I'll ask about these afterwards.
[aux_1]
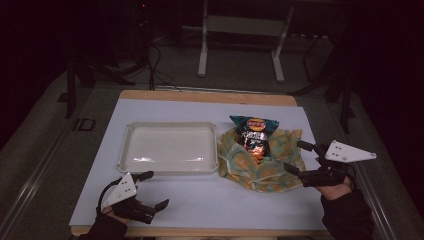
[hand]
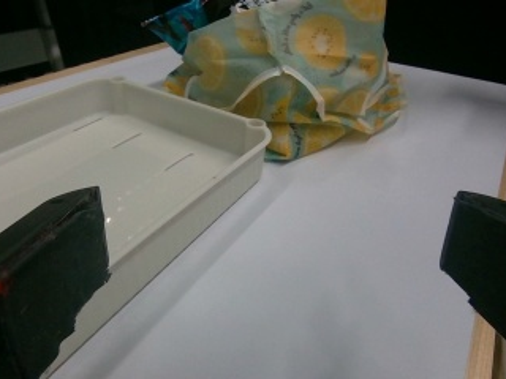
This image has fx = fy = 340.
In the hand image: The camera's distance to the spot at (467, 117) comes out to 411 mm.
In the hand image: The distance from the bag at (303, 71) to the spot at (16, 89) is 371 mm.
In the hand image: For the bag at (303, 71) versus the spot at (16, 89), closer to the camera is the bag at (303, 71).
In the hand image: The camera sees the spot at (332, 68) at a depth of 305 mm.
